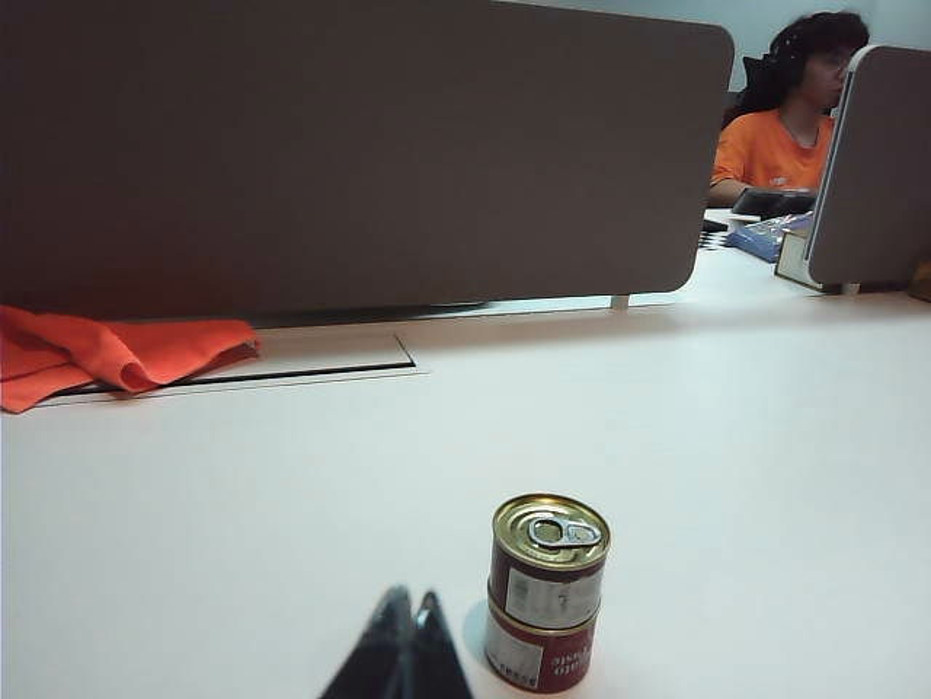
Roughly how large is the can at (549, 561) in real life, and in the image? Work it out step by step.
Real size ≈ 6.1 cm
Edge pixels: (546, 628), (553, 496)
Size in pixels = √((553 − 546)² + (628 − 496)²) = 132 px
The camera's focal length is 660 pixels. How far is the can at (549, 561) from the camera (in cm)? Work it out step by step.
Distance = focal length × real size ÷ size in pixels = 660 × 6.1 ÷ 132 = 30.5 cm
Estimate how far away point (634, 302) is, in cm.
90.4
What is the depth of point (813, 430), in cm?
57.5
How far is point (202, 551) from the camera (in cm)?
38.5
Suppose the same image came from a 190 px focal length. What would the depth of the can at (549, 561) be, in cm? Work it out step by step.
Distance = focal length × real size ÷ size in pixels = 190 × 6.1 ÷ 132 = 8.8 cm
